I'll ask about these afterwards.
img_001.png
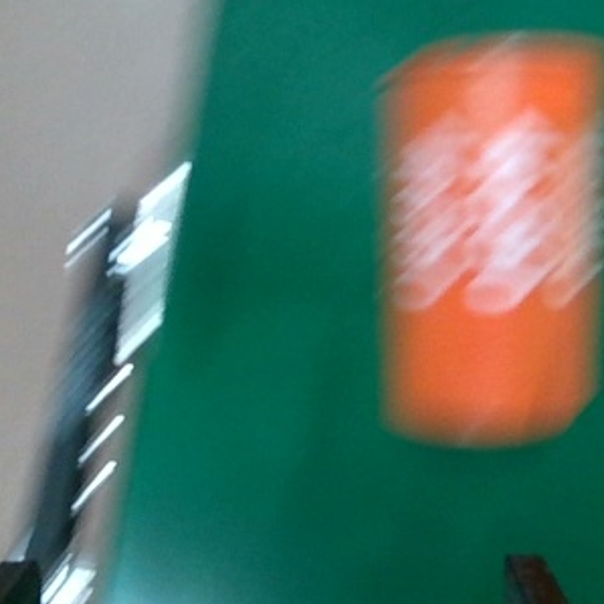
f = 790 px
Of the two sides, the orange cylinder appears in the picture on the right.
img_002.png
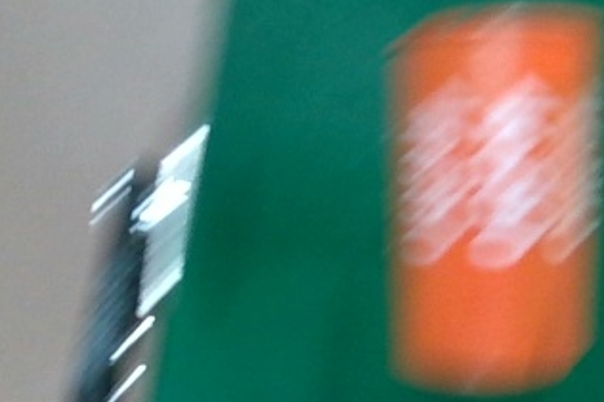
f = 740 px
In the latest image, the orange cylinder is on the right.
